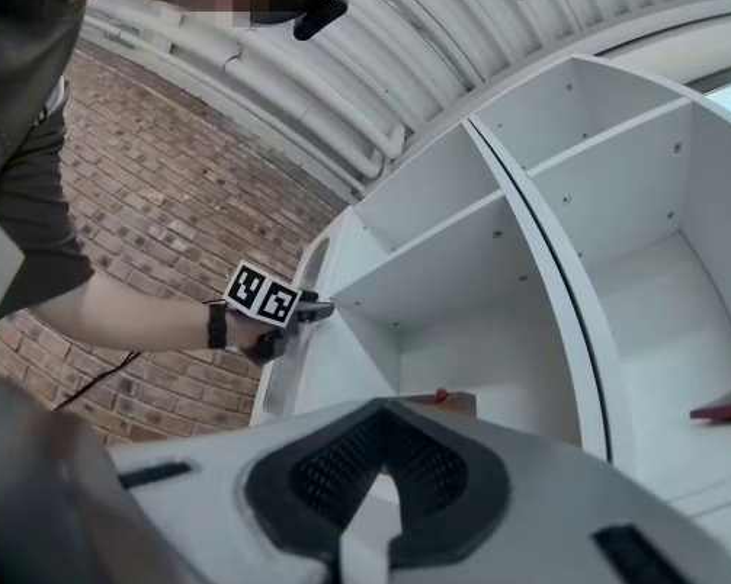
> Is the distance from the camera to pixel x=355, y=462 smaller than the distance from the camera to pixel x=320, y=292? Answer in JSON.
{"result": true}
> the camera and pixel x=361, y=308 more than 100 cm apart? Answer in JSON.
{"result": false}
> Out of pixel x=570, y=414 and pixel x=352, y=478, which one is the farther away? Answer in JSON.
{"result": "pixel x=570, y=414"}
